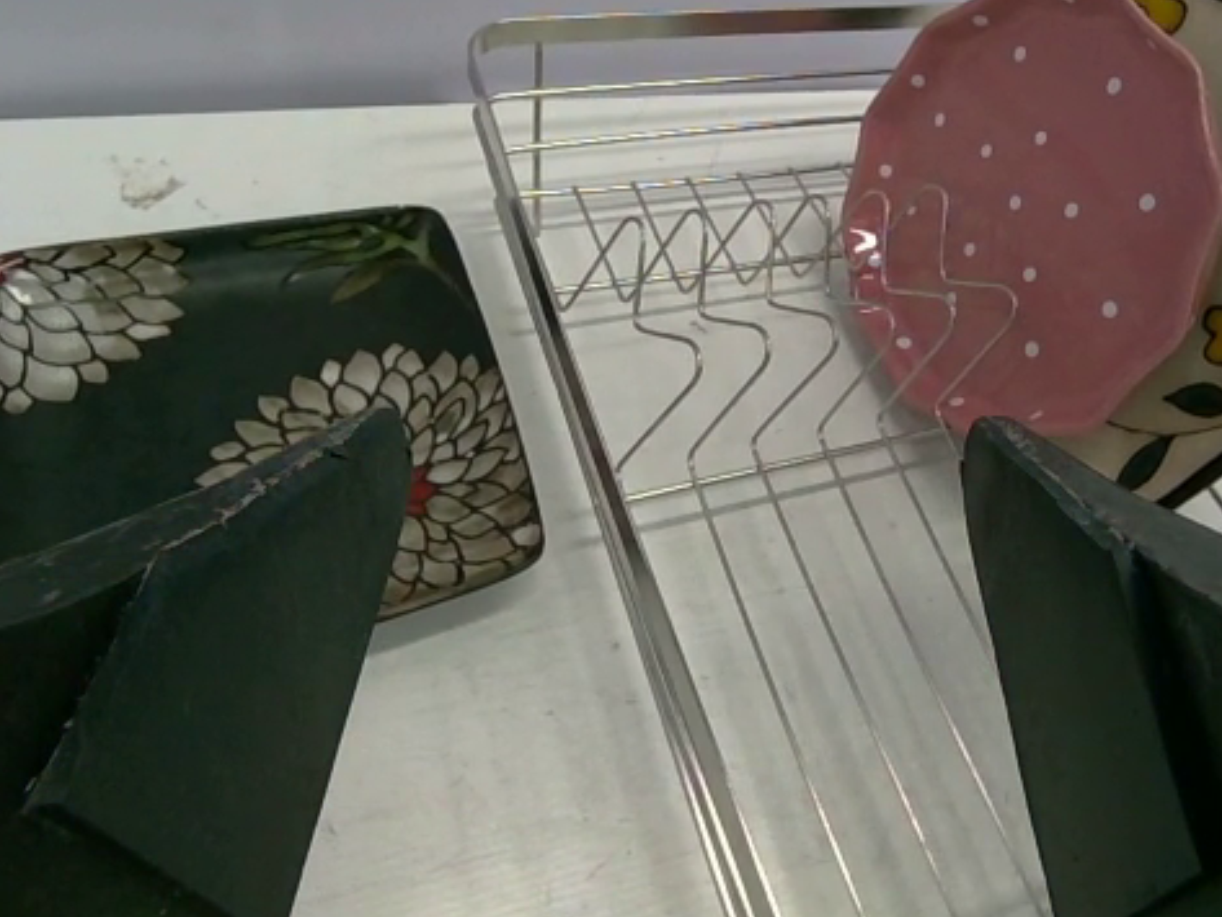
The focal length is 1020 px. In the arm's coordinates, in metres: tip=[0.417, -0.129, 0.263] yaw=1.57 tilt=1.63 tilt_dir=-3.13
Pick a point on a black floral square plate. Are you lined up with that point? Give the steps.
Black floral square plate: pixel (130, 370)
Going straight down, the gripper lands at: (530, 876)
Error right in the picture ≈ -0.183 m
Error up in the picture ≈ 0.167 m
Picture right, in the arm's axes = (cos(yaw), sin(yaw)) = (cos(1.57), sin(1.57)) = (0.001, 1.000)
Picture up, in the arm's axes = (-sin(yaw), cos(yaw)) = (-1.000, 0.001)
Move = error right × picture right + error up × picture up = -0.183 × (0.001, 1.000) + 0.167 × (-1.000, 0.001) = (-0.167, -0.183) m
Goal = tip + move = (0.417, -0.129) + (-0.167, -0.183) = (0.250, -0.312) m
Length of the move = √((-0.167)² + (-0.183)²) = 0.248 m
Lined up (within 0.02 m)? 0.248 ≥ 0.02, so no
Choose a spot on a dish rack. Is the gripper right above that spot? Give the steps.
Dish rack: pixel (773, 494)
Going straight down, the gripper lands at: (530, 876)
Error right in the picture ≈ 0.085 m
Error up in the picture ≈ 0.156 m
Picture right, in the arm's axes = (cos(yaw), sin(yaw)) = (cos(1.57), sin(1.57)) = (0.001, 1.000)
Picture up, in the arm's axes = (-sin(yaw), cos(yaw)) = (-1.000, 0.001)
Move = error right × picture right + error up × picture up = 0.085 × (0.001, 1.000) + 0.156 × (-1.000, 0.001) = (-0.156, 0.085) m
Goal = tip + move = (0.417, -0.129) + (-0.156, 0.085) = (0.261, -0.044) m
Length of the move = √((-0.156)² + 0.085²) = 0.178 m
Lined up (within 0.02 m)? 0.178 ≥ 0.02, so no
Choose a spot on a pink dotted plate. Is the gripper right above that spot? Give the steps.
Pink dotted plate: pixel (1037, 202)
Going straight down, the gripper lands at: (530, 876)
Error right in the picture ≈ 0.169 m
Error up in the picture ≈ 0.235 m
Picture right, in the arm's axes = (cos(yaw), sin(yaw)) = (cos(1.57), sin(1.57)) = (0.001, 1.000)
Picture up, in the arm's axes = (-sin(yaw), cos(yaw)) = (-1.000, 0.001)
Move = error right × picture right + error up × picture up = 0.169 × (0.001, 1.000) + 0.235 × (-1.000, 0.001) = (-0.235, 0.169) m
Goal = tip + move = (0.417, -0.129) + (-0.235, 0.169) = (0.182, 0.040) m
Length of the move = √((-0.235)² + 0.169²) = 0.289 m
Lined up (within 0.02 m)? 0.289 ≥ 0.02, so no
